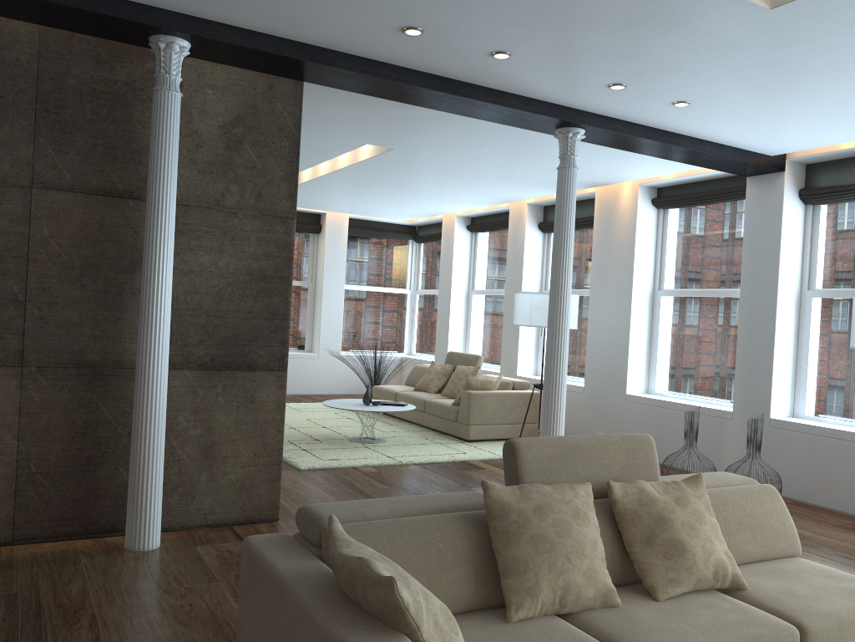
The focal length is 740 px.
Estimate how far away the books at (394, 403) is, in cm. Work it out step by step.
Endpoints: (378, 402), (407, 404)
True size ≈ 32.6 cm
Apparent size = √((407 - 378)² + (404 - 402)²) = 29 px
Depth = focal length × true size / apparent size = 740 × 32.6 / 29 = 831.9 cm
